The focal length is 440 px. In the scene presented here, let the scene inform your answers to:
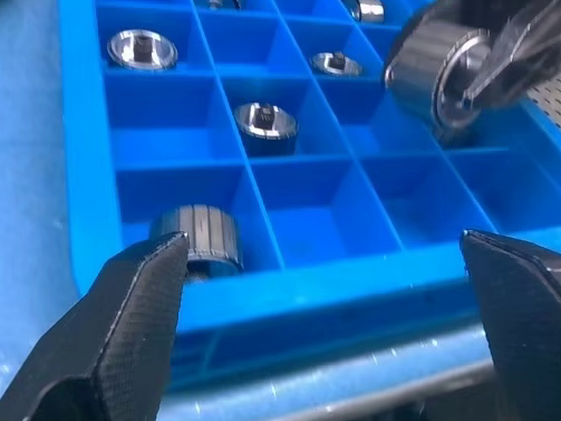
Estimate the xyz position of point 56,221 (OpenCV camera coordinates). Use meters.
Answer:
(-0.092, 0.005, 0.175)

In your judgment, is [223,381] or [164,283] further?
[223,381]

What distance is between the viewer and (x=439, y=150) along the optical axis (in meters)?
0.216

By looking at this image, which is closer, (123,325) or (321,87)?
(123,325)

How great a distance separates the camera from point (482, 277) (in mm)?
95

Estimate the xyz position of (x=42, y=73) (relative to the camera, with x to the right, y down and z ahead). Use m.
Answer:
(-0.126, -0.073, 0.226)

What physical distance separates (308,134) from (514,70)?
10.3 cm

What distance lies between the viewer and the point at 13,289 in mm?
155

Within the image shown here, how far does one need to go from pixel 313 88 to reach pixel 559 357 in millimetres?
178

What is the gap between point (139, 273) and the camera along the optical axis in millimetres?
75

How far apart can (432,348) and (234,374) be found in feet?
0.267

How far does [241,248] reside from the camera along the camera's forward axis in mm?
164

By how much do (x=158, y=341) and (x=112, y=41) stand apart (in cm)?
18.2

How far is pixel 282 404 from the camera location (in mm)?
149

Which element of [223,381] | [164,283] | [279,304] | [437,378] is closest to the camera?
[164,283]

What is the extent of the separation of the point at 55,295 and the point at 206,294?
2.93 inches

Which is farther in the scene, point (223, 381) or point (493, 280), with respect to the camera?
point (223, 381)

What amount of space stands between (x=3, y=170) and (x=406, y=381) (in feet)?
0.617

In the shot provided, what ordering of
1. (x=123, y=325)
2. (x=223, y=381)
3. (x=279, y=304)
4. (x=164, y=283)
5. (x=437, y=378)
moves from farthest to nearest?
(x=437, y=378), (x=223, y=381), (x=279, y=304), (x=164, y=283), (x=123, y=325)

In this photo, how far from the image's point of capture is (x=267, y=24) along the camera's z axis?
0.833 feet

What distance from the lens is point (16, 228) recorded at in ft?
0.558

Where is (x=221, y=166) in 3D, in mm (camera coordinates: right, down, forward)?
(-24, -17, 172)

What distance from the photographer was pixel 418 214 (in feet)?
0.741
